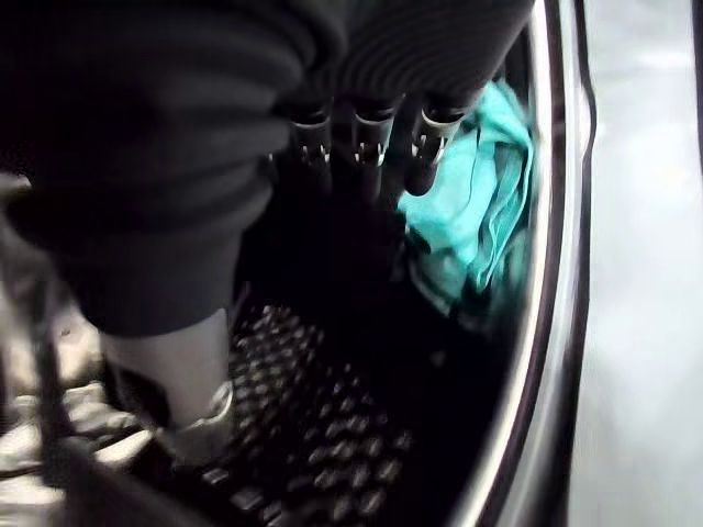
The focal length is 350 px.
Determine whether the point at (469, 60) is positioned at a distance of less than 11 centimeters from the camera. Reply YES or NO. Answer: YES
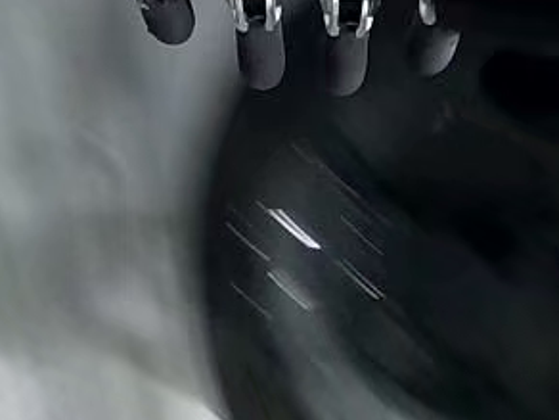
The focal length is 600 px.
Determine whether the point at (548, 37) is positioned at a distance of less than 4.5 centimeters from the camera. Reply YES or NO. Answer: NO
